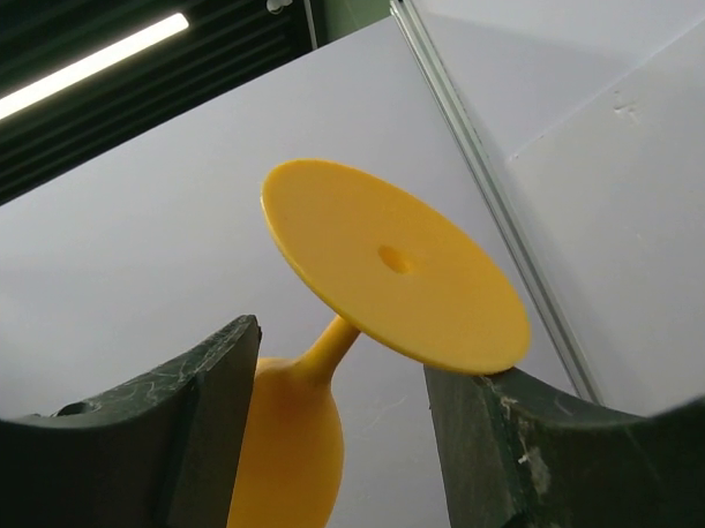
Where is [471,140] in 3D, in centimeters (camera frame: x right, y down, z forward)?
(20.1, -20.9, 77.1)

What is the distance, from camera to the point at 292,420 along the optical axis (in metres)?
0.141

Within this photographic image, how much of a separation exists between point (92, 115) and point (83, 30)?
0.596m

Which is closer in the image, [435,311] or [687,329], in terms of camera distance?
[435,311]

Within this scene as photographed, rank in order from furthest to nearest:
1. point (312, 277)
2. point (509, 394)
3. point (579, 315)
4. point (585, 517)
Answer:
point (579, 315) > point (312, 277) > point (509, 394) > point (585, 517)

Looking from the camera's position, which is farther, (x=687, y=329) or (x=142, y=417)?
(x=687, y=329)

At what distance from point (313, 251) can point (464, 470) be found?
59 millimetres

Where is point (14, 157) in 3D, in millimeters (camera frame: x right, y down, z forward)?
(-1835, -579, 2415)

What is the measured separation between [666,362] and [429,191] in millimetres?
425

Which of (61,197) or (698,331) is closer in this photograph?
(698,331)

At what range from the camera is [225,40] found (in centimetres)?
242.5

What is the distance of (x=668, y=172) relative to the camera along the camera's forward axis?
0.399 meters

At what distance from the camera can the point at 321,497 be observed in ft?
0.477

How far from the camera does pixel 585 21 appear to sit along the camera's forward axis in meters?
0.419

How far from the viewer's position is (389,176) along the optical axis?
79.2cm

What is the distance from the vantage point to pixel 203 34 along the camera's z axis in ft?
7.560

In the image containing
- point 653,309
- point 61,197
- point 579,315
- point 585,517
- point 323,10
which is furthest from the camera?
point 323,10

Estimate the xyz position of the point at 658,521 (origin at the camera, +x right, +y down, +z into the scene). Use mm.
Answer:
(29, 24, 42)

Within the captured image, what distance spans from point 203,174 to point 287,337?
0.322 m

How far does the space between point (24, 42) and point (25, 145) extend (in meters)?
0.676

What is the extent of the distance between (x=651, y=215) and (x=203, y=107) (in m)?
0.702

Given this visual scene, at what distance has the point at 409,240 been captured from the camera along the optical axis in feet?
0.420

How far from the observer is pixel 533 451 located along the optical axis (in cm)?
6.1
